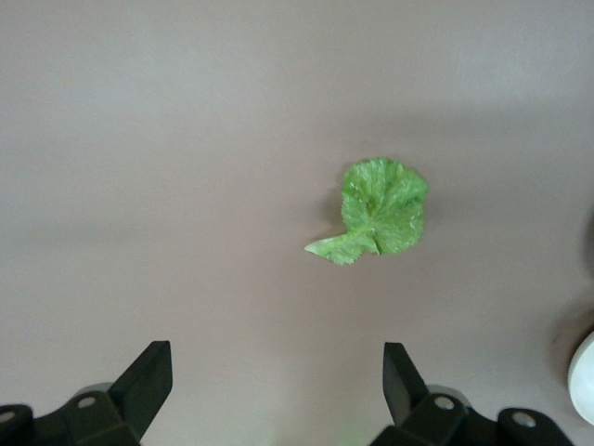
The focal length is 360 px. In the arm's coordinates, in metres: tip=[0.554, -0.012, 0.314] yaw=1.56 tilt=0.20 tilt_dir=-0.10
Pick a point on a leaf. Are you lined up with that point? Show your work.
Leaf: pixel (384, 192)
Going straight down, the gripper lands at: (295, 205)
Offset right in the image ~ 0.113 m
Offset up in the image ~ 0.016 m
Image right, in the arm's axes = (cos(yaw), sin(yaw)) = (cos(1.56), sin(1.56)) = (0.011, 1.000)
Image up, in the arm's axes = (-sin(yaw), cos(yaw)) = (-1.000, 0.011)
Move = offset right * image right + offset up * image up = 0.113 * (0.011, 1.000) + 0.016 * (-1.000, 0.011) = (-0.015, 0.113) m
New position = tip + move = (0.554, -0.012) + (-0.015, 0.113) = (0.539, 0.101) m
Length of the move = sqrt((-0.015)**2 + 0.113**2) = 0.114 m
Lined up (within 0.02 m)? 0.114 >= 0.02, so no
